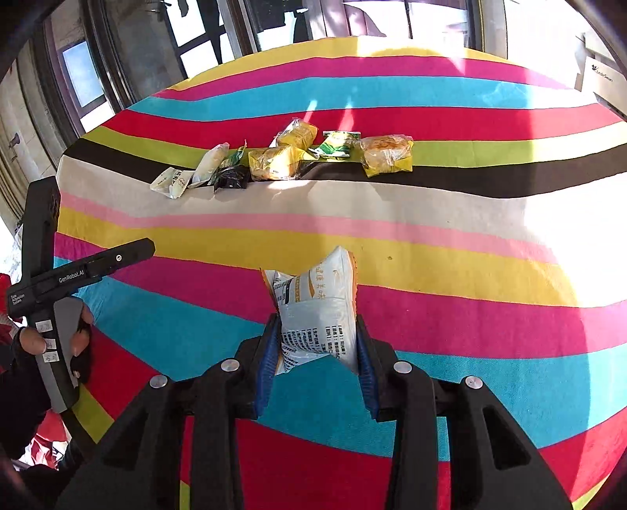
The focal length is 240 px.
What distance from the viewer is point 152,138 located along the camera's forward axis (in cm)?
32.4

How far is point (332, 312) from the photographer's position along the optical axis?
0.099m

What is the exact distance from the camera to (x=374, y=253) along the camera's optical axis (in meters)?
0.184

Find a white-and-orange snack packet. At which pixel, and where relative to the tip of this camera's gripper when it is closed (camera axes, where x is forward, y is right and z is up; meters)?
(316,310), offset (-0.029, -0.001, 0.016)

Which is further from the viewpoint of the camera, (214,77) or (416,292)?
(214,77)

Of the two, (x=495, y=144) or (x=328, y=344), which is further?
(x=495, y=144)

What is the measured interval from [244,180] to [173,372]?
232 mm

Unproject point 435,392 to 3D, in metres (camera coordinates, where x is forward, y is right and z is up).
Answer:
(0.069, 0.043, -0.047)

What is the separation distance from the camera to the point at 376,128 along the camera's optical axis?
0.973 ft

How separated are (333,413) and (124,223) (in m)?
0.405

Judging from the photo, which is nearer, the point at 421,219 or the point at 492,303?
the point at 492,303

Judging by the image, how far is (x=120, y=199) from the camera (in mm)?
297

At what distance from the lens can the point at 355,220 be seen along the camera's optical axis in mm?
211

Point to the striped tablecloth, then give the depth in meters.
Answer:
[450,274], 0.159 meters

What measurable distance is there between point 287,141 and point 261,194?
7.7cm

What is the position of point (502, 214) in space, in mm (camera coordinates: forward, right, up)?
(185, 188, 47)

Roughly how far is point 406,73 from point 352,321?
0.378m

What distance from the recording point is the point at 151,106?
1.104 feet

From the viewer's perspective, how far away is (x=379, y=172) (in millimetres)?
246
